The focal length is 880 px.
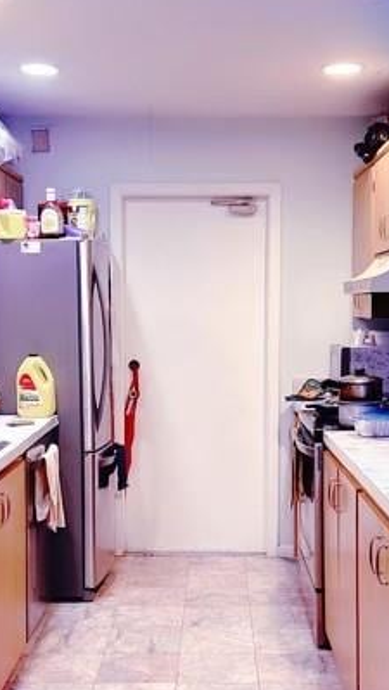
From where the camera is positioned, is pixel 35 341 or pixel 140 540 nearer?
pixel 35 341

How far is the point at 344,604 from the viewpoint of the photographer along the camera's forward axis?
2.84m

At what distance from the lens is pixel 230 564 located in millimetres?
4487

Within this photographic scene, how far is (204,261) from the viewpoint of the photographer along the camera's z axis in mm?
4611

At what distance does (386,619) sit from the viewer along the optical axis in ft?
7.01

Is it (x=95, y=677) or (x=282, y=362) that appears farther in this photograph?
(x=282, y=362)

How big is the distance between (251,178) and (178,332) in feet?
2.86

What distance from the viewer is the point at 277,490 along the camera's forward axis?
4.59 meters

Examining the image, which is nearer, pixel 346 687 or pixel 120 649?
pixel 346 687

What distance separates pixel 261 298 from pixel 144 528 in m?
1.36

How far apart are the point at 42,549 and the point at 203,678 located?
3.06 feet

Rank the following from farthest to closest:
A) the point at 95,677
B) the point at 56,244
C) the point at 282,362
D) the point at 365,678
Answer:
the point at 282,362 → the point at 56,244 → the point at 95,677 → the point at 365,678

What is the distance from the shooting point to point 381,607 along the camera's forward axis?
7.23ft

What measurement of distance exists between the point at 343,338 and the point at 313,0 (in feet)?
6.82

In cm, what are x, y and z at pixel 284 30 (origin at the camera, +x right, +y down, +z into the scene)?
(31, -108, 308)

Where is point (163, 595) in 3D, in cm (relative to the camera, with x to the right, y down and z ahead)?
(-14, 115, 402)

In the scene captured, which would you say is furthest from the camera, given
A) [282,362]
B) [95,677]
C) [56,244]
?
[282,362]

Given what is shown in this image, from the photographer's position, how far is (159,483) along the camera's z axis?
4.65 metres

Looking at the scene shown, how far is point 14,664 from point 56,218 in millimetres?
1848

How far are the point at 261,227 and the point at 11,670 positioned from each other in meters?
2.55

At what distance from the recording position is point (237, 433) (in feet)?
15.2

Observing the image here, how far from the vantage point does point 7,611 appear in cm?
292

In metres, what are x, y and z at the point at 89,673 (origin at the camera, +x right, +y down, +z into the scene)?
(-0.38, 1.18, 3.16)
